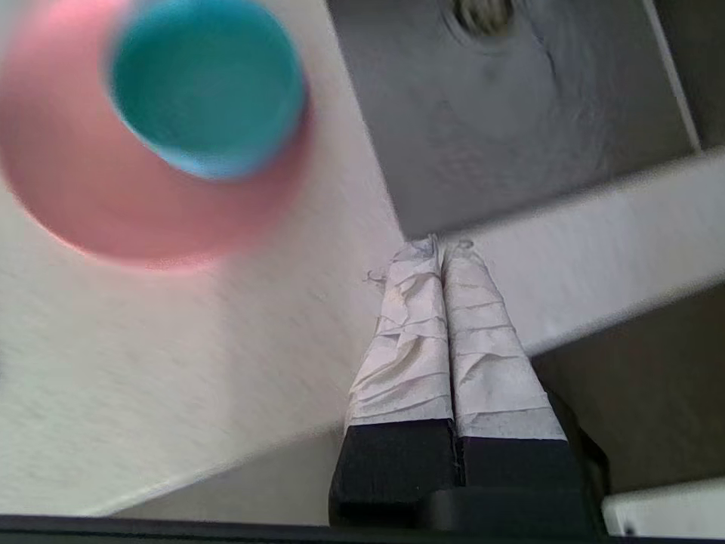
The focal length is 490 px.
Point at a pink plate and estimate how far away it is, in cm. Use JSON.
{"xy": [130, 210], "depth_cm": 33.8}
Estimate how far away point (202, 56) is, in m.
0.334
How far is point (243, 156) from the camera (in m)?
0.313
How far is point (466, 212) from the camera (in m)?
0.401
